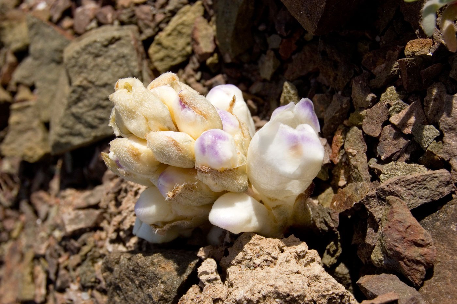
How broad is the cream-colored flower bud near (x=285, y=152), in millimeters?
Best guess: 23 millimeters.
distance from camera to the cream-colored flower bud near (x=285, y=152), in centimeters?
The cream-colored flower bud near (x=285, y=152) sits about 16.8 centimeters away.
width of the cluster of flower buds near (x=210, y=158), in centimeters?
4.9 centimeters
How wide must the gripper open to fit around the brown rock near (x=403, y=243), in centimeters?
It measures about 1.8 centimeters.
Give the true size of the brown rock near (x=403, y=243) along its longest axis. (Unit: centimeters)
2.8 centimeters or so.
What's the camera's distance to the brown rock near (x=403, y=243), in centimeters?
16.3 centimeters.
